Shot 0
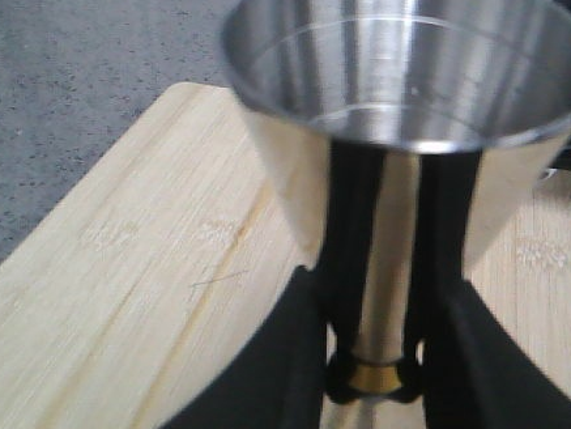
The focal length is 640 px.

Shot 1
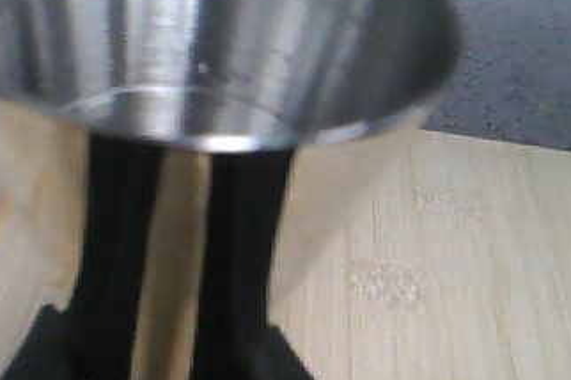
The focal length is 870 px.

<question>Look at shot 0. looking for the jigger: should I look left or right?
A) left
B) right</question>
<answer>B</answer>
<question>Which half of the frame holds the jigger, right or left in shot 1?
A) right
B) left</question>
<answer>B</answer>
